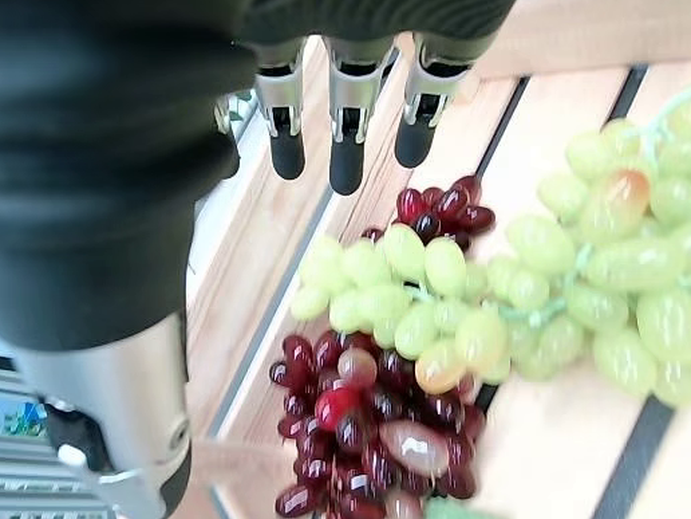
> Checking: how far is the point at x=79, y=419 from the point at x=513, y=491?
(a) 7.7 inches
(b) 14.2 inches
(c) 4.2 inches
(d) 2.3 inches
a
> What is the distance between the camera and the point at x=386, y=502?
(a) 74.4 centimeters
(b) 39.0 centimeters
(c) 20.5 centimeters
c
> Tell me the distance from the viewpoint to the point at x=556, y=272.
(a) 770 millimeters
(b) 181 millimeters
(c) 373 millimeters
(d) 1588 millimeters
b
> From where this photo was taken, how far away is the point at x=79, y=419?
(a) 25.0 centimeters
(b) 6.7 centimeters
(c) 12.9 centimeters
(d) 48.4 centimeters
b
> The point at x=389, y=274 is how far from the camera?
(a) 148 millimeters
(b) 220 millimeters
b
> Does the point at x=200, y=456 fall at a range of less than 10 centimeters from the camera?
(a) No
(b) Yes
a
